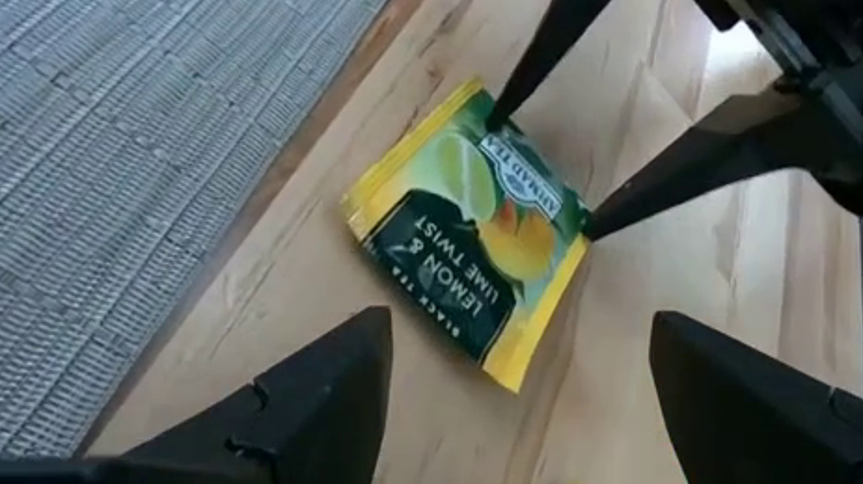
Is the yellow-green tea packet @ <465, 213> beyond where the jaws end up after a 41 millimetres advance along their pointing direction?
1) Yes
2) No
1
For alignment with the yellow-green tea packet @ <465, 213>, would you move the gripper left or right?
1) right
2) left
2
